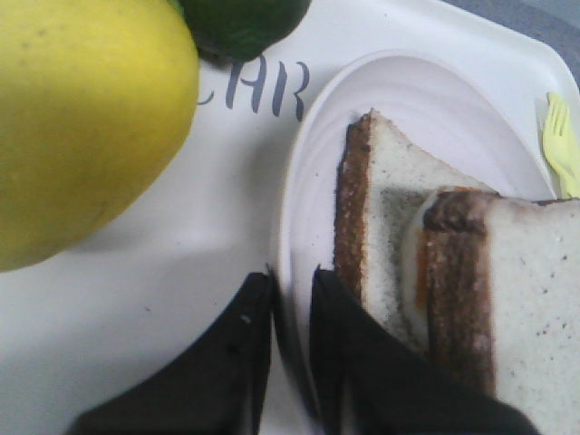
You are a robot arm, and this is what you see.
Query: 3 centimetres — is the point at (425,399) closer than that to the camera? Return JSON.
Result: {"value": false}
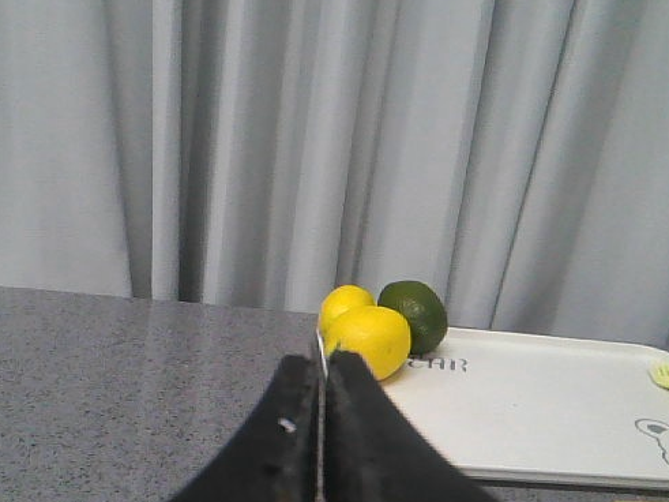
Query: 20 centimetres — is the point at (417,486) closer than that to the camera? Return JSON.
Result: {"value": true}
